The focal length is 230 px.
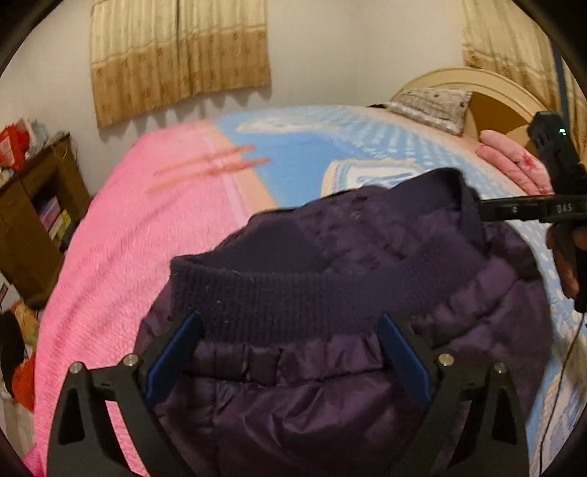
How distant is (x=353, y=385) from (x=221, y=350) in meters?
0.081

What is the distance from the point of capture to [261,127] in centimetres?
71.6

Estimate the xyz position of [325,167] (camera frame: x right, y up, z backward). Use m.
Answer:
(0.080, 0.176, -0.437)

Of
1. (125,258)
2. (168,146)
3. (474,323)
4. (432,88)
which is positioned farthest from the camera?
(432,88)

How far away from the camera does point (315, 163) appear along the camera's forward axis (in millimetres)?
456

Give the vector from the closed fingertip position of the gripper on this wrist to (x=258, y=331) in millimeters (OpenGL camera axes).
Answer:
(-17, -13, -2)

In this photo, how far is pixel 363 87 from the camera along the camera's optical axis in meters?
1.778

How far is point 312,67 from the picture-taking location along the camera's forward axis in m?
1.619

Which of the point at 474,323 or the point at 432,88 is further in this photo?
the point at 432,88

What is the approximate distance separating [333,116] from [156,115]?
1.502m

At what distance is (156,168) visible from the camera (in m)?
0.488

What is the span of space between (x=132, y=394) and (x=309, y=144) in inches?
24.42

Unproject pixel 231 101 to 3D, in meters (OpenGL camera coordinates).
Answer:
(-0.485, 1.326, -1.604)

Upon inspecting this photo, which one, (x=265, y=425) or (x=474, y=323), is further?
(x=474, y=323)

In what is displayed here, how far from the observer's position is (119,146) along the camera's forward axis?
4.553 ft

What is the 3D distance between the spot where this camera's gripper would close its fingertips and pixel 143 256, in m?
0.226

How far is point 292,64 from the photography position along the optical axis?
1549mm

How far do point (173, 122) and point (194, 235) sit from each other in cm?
185.5

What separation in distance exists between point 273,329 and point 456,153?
0.996 m

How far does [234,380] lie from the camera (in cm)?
11.7

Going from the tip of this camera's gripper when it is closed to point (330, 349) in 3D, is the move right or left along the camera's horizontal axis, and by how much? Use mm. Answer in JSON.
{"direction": "right", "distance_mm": 27}

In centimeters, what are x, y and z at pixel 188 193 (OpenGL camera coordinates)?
(-18.0, 10.8, -37.1)

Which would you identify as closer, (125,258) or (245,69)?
(125,258)

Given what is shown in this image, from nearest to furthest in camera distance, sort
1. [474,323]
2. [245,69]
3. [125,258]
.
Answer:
1. [474,323]
2. [125,258]
3. [245,69]

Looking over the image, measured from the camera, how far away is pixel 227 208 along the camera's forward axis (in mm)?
322

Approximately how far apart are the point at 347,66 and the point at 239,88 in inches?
46.36

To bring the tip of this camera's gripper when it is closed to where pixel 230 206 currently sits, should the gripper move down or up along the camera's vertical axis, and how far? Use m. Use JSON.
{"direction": "up", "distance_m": 0.105}
